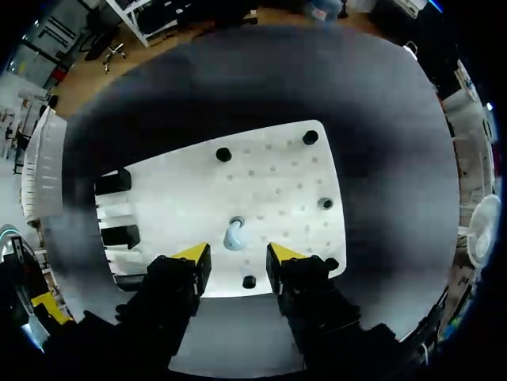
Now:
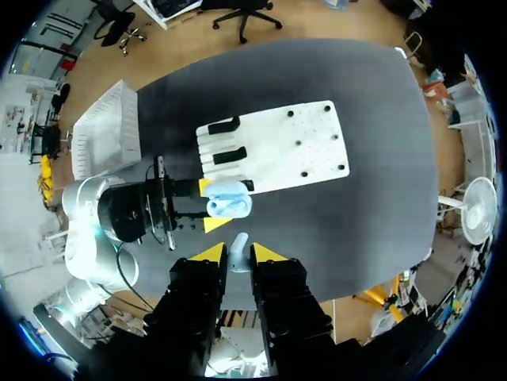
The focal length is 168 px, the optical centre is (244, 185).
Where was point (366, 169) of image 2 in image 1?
[378, 252]
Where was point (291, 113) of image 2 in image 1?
[224, 152]
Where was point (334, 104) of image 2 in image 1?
[325, 127]
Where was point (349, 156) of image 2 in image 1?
[349, 239]
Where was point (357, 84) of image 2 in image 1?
[365, 90]
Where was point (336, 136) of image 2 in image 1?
[328, 202]
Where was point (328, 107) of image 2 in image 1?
[312, 134]
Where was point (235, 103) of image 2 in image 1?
[139, 138]
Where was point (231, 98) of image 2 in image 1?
[136, 128]
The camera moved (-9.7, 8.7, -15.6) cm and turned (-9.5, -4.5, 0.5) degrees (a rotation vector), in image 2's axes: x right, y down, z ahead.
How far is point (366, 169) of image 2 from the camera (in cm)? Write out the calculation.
Match in image 1: (378, 252)
Lens distortion: too large to triangulate
Depth by eye ≈ 28.8 cm
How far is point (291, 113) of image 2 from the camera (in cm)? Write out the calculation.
Match in image 1: (224, 152)
Lens distortion: too large to triangulate
Depth by eye ≈ 29.1 cm
